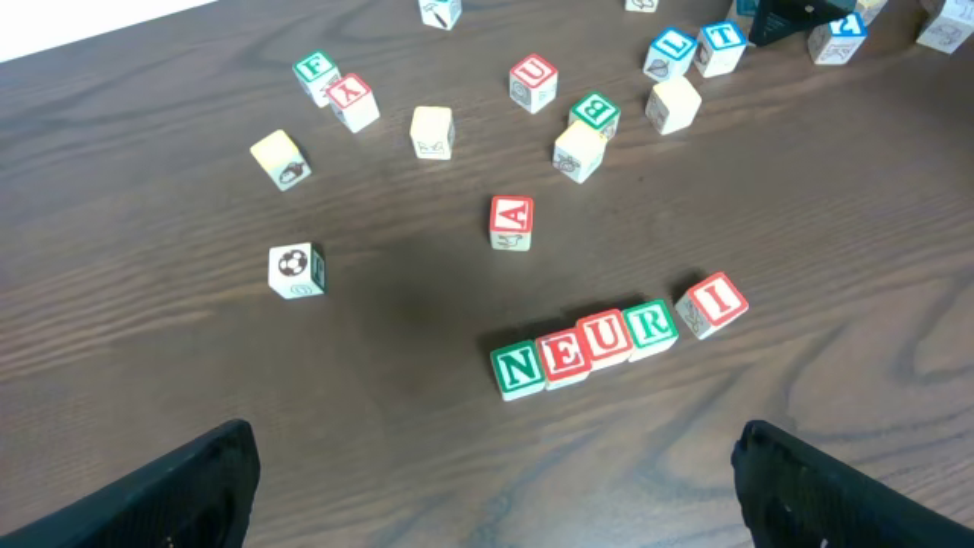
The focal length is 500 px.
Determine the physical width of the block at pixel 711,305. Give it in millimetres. That'd be about 39 millimetres.
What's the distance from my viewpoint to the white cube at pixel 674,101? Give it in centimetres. The camera is 39.1 centimetres from the white cube at pixel 674,101.
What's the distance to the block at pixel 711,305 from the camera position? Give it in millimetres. The depth is 324 millimetres.
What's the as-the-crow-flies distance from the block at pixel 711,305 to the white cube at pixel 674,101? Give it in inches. My estimate is 6.7 inches.
